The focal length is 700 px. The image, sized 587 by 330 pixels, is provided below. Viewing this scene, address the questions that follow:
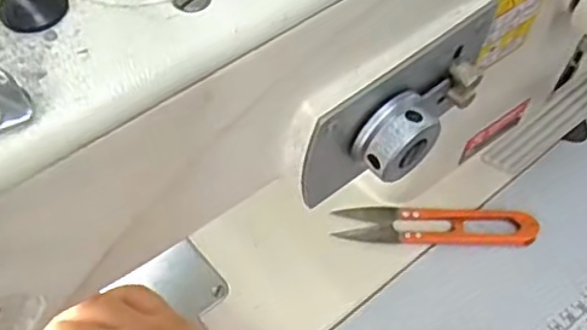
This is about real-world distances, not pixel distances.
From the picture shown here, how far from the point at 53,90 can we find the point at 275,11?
0.07m

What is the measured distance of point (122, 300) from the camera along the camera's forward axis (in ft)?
1.21

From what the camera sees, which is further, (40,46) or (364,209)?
(364,209)

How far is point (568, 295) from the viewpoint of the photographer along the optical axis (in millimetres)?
410

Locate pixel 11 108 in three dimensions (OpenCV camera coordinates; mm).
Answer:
(-77, -16, 187)

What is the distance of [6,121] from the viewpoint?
0.612 ft

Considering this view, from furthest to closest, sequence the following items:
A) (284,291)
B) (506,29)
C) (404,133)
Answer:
(284,291) > (506,29) > (404,133)

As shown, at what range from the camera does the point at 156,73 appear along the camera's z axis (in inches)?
8.01

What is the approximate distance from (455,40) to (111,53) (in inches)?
6.39

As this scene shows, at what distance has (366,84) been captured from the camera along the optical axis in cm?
27.9

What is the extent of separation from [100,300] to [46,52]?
0.636 feet

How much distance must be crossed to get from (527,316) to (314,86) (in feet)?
0.71

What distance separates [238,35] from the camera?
0.701 ft

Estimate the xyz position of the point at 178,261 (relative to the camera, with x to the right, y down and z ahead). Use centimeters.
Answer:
(-6.8, 5.7, 40.8)

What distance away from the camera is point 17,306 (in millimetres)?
247

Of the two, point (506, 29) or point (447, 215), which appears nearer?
point (506, 29)

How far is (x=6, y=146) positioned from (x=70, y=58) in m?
0.03

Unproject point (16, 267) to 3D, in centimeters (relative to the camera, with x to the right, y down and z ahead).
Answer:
(-8.8, 3.3, 21.6)

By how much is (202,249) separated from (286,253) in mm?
51

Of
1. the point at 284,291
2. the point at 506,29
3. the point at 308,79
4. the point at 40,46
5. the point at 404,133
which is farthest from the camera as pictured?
the point at 284,291

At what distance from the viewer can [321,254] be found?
0.42 meters

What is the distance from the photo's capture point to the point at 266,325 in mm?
400

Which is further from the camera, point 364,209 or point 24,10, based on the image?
point 364,209
